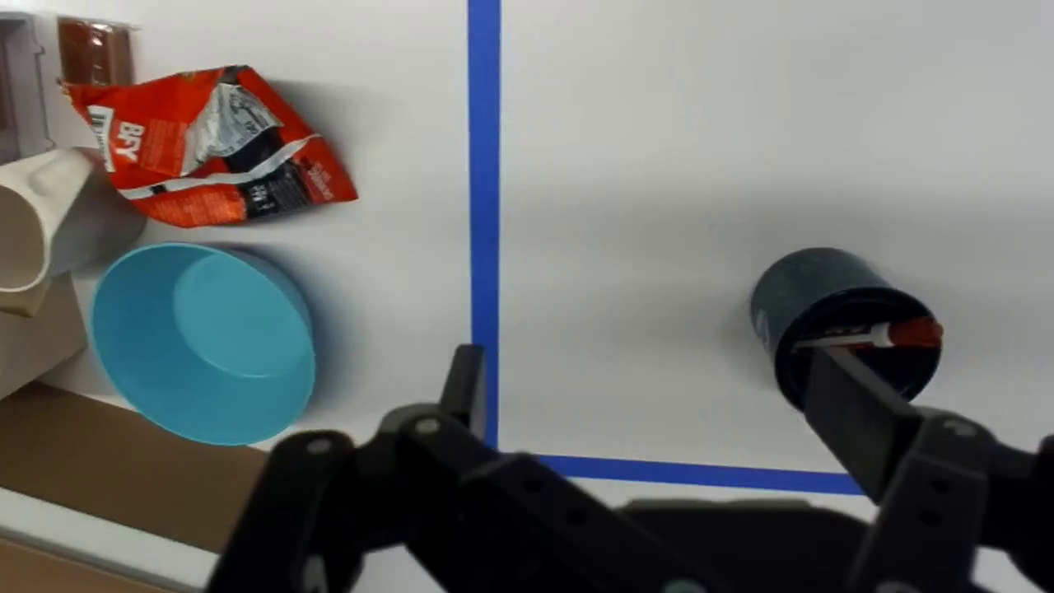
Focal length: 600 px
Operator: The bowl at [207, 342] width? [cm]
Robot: approx. 17.8 centimetres
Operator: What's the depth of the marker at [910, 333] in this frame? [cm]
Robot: approx. 38.7 centimetres
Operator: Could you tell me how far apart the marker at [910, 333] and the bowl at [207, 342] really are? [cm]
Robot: approx. 55.1 centimetres
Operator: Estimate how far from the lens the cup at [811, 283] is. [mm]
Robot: approx. 414 millimetres
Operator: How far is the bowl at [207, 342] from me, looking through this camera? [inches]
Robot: approx. 21.1 inches
